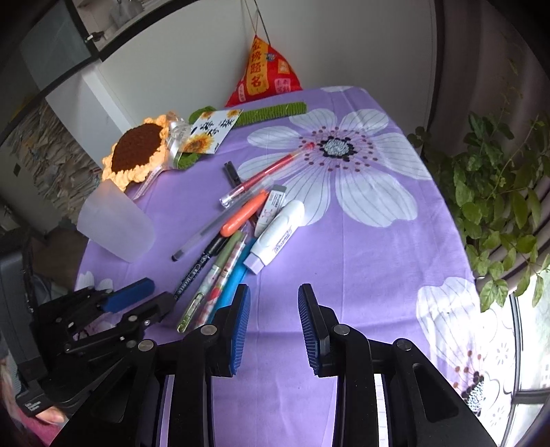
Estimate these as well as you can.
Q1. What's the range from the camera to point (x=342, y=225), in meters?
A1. 0.198 meters

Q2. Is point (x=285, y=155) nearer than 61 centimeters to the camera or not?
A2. yep

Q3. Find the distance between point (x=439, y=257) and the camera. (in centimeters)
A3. 15.3 centimeters

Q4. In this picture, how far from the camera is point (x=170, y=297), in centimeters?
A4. 16.7 centimeters

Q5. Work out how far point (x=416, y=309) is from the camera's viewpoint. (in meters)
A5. 0.139 meters

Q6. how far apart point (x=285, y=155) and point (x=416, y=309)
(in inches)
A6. 9.3 inches

